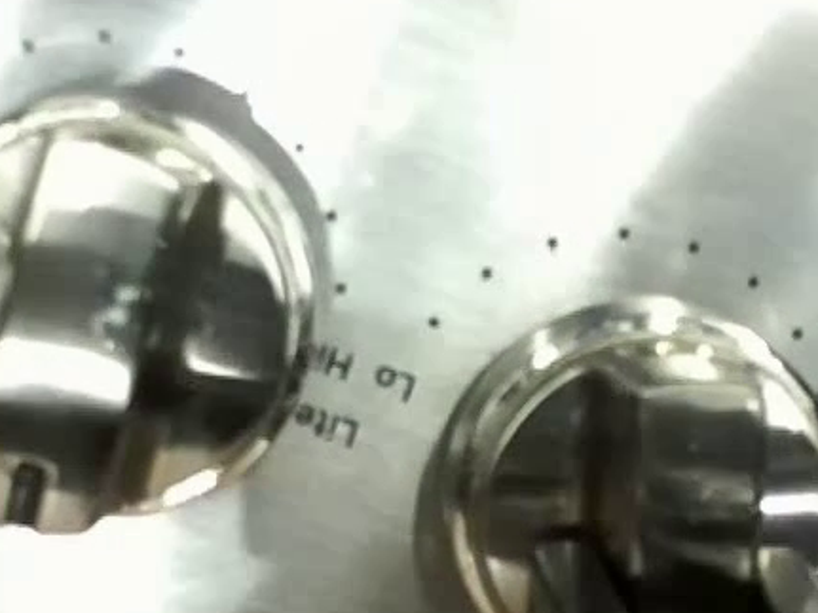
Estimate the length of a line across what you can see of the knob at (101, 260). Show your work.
True span ≈ 5.0 cm
Opposite edges: (57, 98), (168, 505)
Span in the image = √((168 − 57)² + (505 − 98)²) = 422 px
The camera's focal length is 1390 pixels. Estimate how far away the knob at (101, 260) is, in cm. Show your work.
Depth = focal length × true span ÷ span in the image = 1390 × 5.0 ÷ 422 = 16.5 cm
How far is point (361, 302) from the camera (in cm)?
18.8
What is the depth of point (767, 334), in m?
0.19
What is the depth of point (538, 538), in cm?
17.7
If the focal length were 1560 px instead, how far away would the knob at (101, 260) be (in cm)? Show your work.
Depth = focal length × true span ÷ span in the image = 1560 × 5.0 ÷ 422 = 18.5 cm
